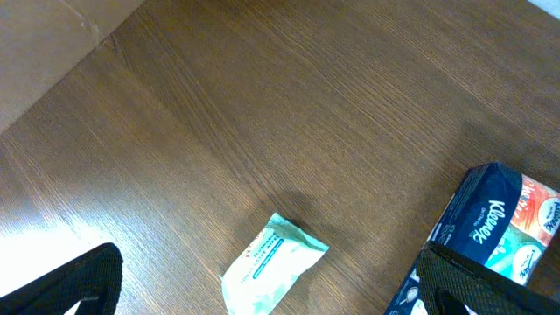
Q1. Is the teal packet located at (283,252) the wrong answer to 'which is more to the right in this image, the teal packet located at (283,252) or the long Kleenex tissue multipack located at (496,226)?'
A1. yes

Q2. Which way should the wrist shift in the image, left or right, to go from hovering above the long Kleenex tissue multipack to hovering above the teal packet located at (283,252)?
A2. left

